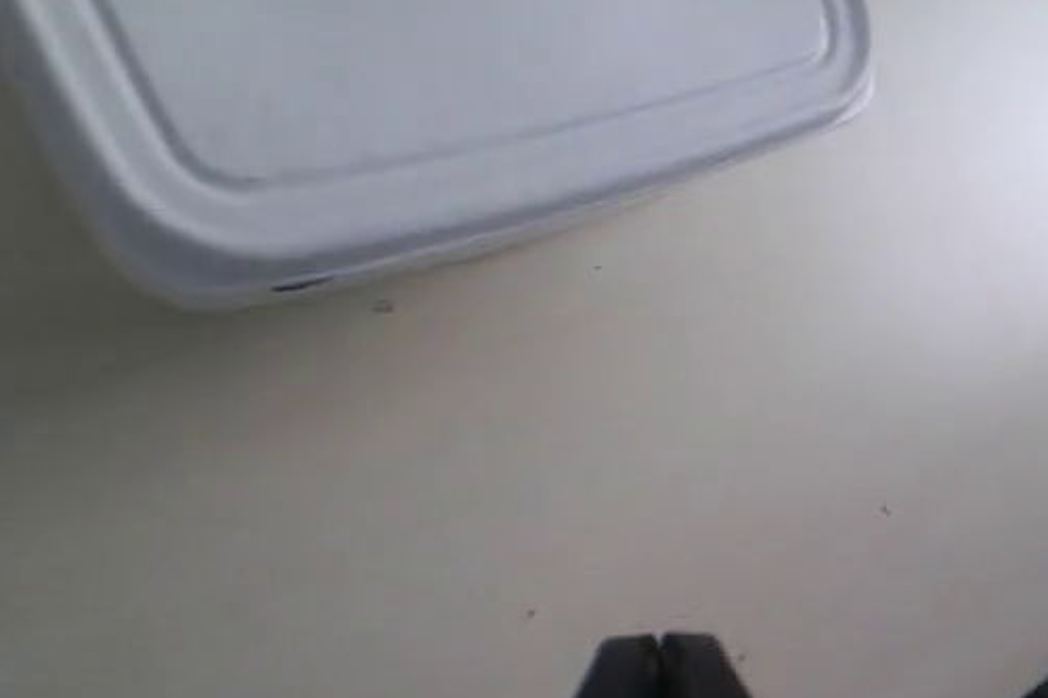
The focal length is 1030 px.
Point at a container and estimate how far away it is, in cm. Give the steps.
Position in the image: (464, 107)
Endpoints: (45, 145), (774, 145)
Apparent size = 774 - 45 = 729 px
Real size ≈ 14.8 cm
Depth = focal length × real size / apparent size = 1030 × 14.8 / 729 = 20.9 cm
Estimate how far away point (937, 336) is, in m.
0.35
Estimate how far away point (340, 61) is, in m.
0.19
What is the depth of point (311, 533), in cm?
23.9
